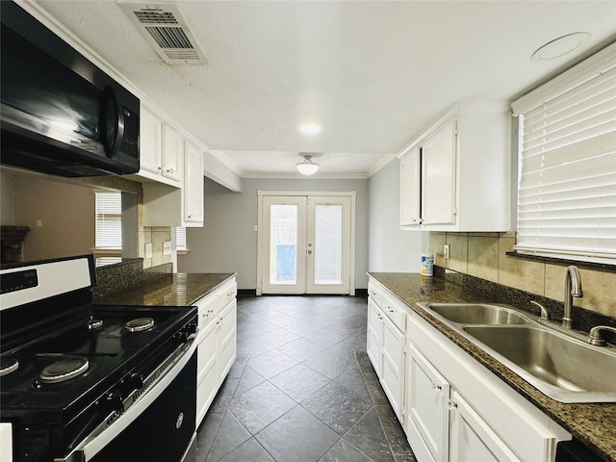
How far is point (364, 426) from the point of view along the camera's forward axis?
193 centimetres

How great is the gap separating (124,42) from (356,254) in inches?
193

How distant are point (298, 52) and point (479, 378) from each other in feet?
5.10

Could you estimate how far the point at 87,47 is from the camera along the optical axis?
127 cm

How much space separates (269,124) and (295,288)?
393cm

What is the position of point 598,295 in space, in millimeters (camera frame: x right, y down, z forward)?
(1301, 291, 1259)

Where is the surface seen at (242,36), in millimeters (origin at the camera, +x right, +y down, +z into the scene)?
(-279, -826, 1190)

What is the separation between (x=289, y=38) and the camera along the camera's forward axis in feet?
3.96

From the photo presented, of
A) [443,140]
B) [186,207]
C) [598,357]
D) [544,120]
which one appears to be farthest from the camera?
[186,207]

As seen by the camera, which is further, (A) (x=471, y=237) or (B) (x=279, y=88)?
(A) (x=471, y=237)

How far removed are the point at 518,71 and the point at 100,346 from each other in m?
2.34

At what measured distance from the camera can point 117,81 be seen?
4.98 feet

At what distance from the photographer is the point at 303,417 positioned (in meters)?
2.03

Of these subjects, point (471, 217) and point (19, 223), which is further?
point (471, 217)

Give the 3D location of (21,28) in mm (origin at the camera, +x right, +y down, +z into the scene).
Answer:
(-931, -659, 913)

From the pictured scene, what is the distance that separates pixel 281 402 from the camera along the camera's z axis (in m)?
2.19

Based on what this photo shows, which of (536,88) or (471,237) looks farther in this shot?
(471,237)

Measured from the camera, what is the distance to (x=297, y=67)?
4.66ft

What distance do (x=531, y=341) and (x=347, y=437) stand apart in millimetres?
1253

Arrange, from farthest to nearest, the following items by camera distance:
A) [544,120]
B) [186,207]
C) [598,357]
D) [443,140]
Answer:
[186,207], [443,140], [544,120], [598,357]

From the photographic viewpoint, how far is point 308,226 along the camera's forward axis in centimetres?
559

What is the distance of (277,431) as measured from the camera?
6.18ft

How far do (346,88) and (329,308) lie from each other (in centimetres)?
376
